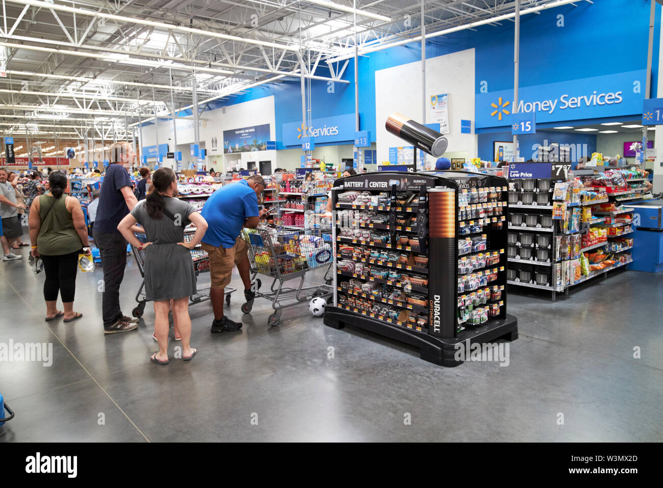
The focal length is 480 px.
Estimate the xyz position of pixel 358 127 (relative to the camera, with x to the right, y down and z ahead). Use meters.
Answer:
(0.97, -4.13, 16.89)

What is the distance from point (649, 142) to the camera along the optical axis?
35.7 ft

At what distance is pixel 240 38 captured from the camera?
13.8 meters

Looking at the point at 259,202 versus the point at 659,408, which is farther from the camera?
the point at 259,202

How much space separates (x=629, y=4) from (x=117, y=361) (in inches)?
511

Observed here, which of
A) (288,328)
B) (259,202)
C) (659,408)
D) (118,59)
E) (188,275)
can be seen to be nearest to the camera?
(659,408)

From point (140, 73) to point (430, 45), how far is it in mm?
13194

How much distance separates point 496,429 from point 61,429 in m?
2.87

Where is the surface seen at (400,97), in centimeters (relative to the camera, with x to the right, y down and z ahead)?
(239, -507, 1648)

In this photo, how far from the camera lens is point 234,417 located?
3.28 meters

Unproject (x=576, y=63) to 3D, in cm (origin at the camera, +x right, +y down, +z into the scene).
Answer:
(621, -457, 1206)

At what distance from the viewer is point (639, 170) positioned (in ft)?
27.8

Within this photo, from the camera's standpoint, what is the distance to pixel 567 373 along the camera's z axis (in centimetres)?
388

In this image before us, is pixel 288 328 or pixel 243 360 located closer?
pixel 243 360

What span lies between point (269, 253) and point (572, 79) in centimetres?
1046

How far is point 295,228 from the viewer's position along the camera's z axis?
6297 millimetres

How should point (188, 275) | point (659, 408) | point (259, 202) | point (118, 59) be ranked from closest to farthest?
point (659, 408) < point (188, 275) < point (259, 202) < point (118, 59)

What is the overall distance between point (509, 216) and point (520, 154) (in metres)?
9.70

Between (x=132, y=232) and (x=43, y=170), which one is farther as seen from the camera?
(x=43, y=170)

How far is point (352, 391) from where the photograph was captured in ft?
11.9

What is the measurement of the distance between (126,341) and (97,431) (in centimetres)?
186

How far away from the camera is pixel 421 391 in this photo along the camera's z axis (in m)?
3.61

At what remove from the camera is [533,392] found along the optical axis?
356 cm
